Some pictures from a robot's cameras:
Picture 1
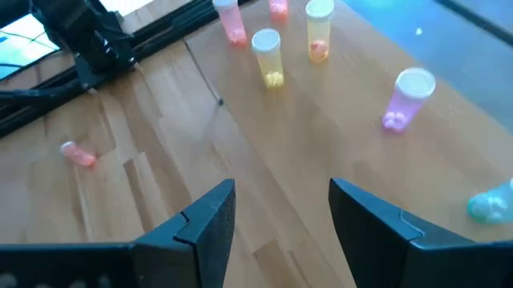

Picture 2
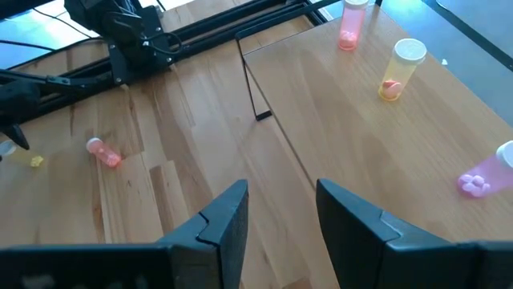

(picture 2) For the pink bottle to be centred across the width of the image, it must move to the left.
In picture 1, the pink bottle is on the right.
